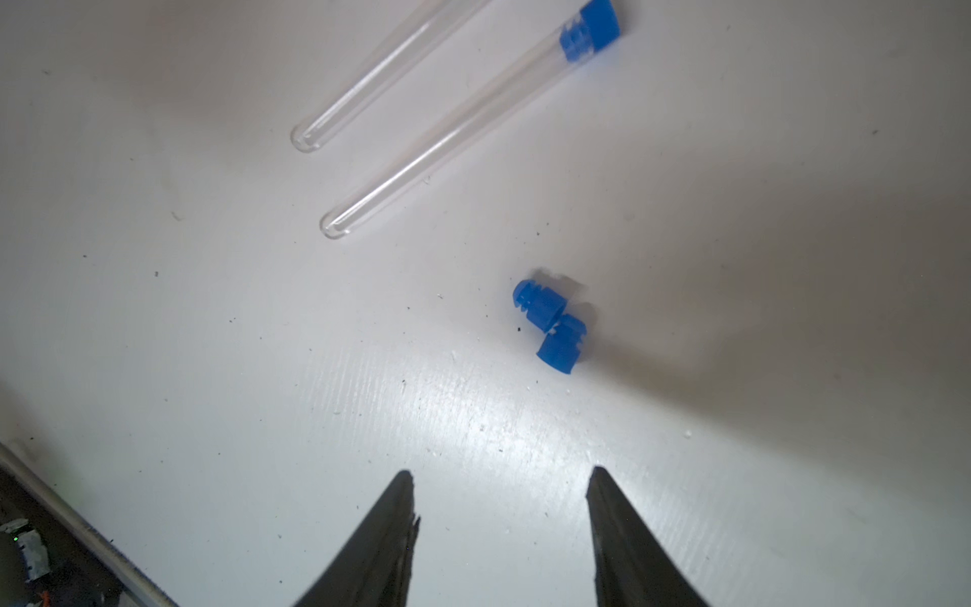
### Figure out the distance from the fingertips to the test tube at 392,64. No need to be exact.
7 in.

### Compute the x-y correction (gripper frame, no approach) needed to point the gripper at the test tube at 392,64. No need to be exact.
2 in to the left, 4 in up.

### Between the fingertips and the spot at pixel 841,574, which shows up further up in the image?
The fingertips.

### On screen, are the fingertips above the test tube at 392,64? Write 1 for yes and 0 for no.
0.

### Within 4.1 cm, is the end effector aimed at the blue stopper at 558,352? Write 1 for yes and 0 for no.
1

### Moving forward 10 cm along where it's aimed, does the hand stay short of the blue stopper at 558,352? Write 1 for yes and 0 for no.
0

